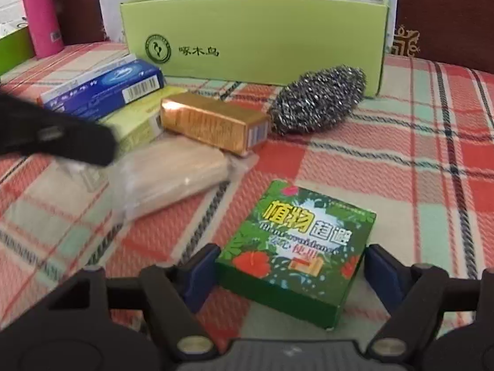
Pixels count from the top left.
Which is further off, the small green box at (x=272, y=38) or the green floral carton?
the small green box
Roughly how far is the green floral carton at (x=294, y=255) from the small green box at (x=272, y=38) in the actual scene? Give it in mm.
about 216 mm
I'm curious how wide the green floral carton is. Give it in mm.
about 51 mm
